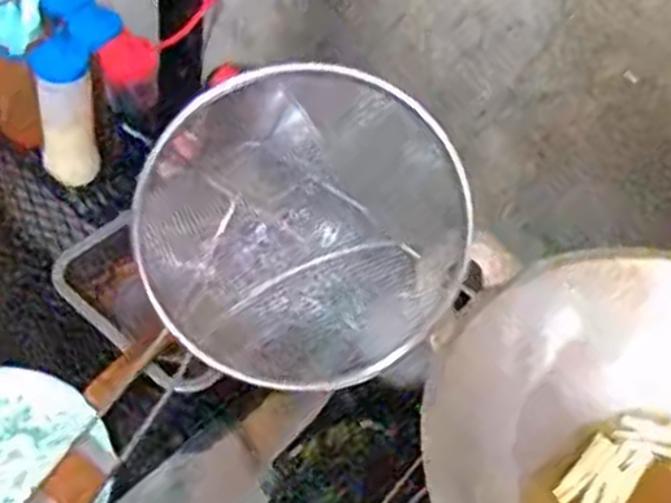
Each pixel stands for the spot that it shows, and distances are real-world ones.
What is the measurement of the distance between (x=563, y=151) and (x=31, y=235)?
1.998 feet

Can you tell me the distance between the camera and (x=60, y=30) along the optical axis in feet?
3.142

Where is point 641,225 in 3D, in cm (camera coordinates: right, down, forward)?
(24.5, -2.3, 76.5)

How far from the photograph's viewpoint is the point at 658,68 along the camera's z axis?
0.692 m

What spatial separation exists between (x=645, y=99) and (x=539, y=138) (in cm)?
10.9

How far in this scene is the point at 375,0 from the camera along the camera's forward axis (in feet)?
2.781

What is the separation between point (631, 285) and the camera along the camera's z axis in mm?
699

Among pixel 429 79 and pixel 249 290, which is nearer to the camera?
pixel 249 290

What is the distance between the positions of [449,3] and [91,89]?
425 mm

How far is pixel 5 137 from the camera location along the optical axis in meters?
1.053

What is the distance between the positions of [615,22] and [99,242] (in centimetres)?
51.1

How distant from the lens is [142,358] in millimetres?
781

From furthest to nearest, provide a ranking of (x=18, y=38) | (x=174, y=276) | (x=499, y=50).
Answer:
(x=18, y=38) > (x=499, y=50) > (x=174, y=276)

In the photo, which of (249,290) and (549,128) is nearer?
(249,290)

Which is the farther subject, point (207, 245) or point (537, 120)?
point (537, 120)

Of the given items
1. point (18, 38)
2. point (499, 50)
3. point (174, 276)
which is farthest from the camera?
point (18, 38)

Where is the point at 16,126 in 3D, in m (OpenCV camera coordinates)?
(-0.398, -0.155, 1.046)

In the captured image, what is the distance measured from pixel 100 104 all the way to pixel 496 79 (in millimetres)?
456

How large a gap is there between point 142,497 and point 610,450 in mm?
755

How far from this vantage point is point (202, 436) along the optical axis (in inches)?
33.12

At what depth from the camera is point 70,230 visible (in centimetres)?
102.4

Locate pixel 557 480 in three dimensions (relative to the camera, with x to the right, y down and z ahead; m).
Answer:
(0.154, 0.162, 0.673)

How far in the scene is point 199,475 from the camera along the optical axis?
1252mm
